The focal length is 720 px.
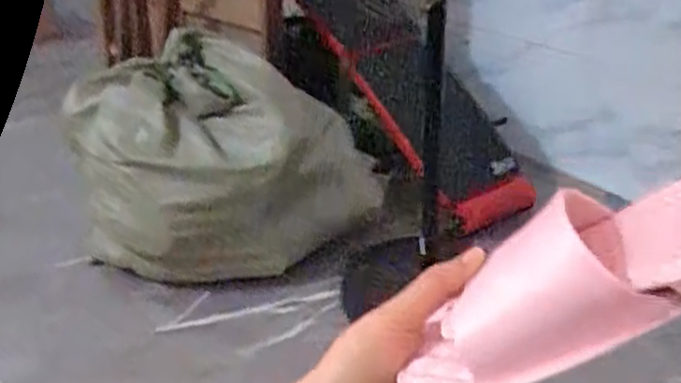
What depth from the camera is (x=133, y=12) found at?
242.6 centimetres

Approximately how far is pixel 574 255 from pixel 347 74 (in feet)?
6.22

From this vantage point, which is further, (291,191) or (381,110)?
(381,110)

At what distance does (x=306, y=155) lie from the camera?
1625 mm

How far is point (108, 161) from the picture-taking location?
5.579 ft

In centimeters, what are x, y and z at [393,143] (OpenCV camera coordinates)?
(15.2, -13.9, 205.9)

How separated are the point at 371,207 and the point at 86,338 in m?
0.88

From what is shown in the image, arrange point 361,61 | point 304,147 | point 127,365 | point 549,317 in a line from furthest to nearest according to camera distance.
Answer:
point 361,61, point 127,365, point 304,147, point 549,317

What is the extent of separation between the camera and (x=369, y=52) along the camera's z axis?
2.06 m

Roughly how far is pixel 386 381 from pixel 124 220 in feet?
4.81

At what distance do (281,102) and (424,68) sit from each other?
0.37 meters

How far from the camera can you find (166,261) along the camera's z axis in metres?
1.74

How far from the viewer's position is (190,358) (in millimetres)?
1777

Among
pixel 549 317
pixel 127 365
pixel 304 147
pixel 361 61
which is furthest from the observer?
pixel 361 61

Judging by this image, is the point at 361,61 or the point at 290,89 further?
the point at 361,61

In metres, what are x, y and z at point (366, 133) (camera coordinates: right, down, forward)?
(0.077, -0.175, 2.140)

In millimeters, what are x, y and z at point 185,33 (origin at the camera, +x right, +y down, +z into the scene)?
(-422, -432, 1949)

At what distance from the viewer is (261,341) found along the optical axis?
167.1cm

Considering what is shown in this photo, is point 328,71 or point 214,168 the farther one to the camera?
point 328,71

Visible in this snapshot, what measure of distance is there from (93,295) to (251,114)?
711 millimetres

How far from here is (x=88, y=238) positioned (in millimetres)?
1948

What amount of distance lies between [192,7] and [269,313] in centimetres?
107.3

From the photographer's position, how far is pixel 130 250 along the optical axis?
1803 mm
